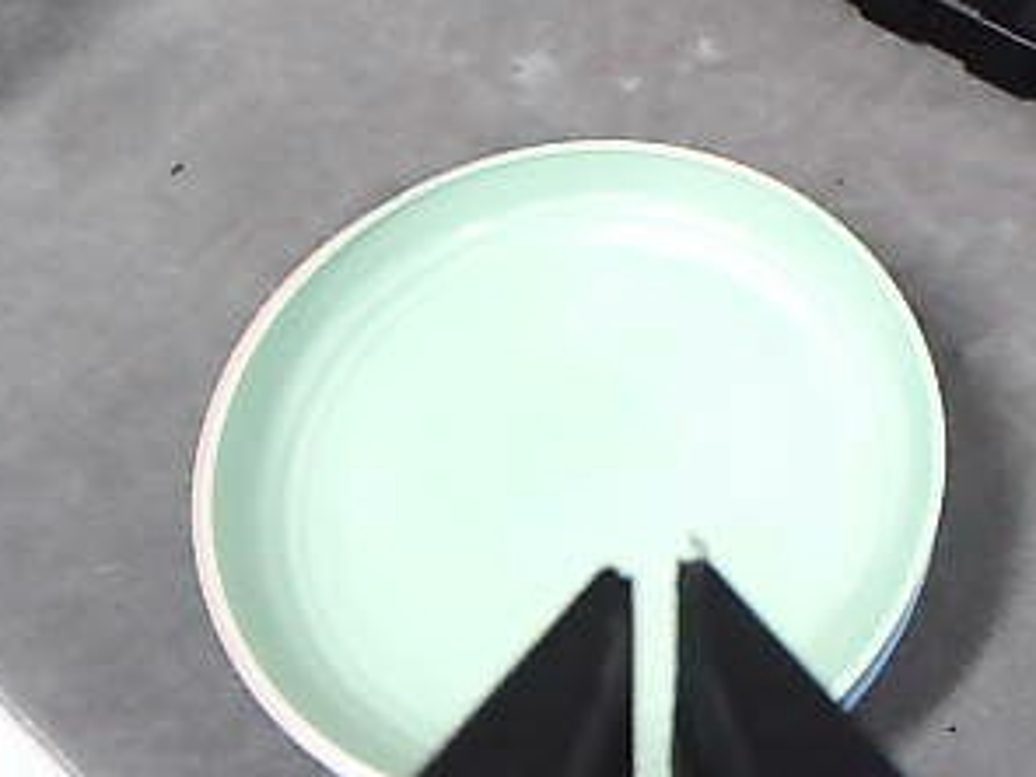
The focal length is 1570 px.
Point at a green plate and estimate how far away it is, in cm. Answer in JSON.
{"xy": [586, 358], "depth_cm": 47.4}
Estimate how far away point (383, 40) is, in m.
0.57
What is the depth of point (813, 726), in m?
0.09
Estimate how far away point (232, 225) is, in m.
0.53
